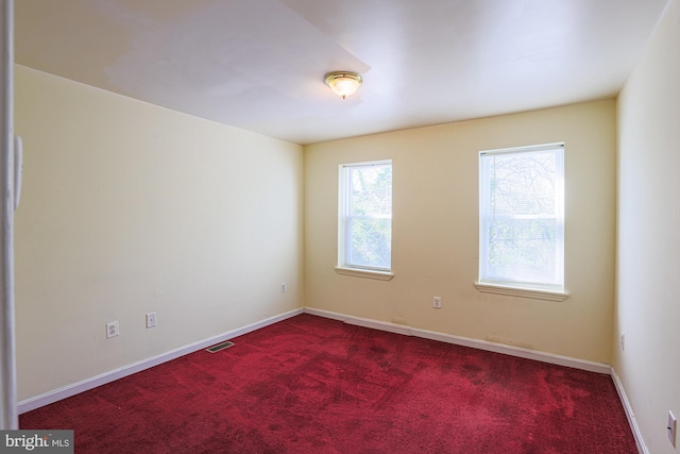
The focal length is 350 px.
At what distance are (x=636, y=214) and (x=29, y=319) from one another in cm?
403

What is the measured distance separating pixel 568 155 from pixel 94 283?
13.3ft

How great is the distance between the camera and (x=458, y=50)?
2.09 m

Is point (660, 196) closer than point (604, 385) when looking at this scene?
Yes

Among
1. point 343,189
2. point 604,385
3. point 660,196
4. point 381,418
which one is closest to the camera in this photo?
point 660,196

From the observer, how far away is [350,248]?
4.57m

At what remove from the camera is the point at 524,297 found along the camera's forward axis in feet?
10.8

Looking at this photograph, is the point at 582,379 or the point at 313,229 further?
the point at 313,229

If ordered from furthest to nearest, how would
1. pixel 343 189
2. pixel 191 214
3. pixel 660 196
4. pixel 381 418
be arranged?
1. pixel 343 189
2. pixel 191 214
3. pixel 381 418
4. pixel 660 196

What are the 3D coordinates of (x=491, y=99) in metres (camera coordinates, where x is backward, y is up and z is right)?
(-2.94, 1.06, 1.26)

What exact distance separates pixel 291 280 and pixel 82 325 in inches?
94.2

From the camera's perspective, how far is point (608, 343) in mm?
2973

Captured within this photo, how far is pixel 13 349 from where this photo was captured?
38 centimetres

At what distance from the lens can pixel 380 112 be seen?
330cm

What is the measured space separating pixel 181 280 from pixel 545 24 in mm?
3358

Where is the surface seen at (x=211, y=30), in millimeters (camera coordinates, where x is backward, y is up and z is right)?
(-1888, 1048, -683)

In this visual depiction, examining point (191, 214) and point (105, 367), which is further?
point (191, 214)

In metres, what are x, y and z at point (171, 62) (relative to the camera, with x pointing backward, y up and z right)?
(-2.26, 1.05, -1.07)

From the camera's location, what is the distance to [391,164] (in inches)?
163

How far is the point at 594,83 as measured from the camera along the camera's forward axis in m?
2.59

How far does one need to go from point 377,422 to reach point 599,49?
2.64m

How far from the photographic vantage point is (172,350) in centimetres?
327

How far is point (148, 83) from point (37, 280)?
62.1 inches
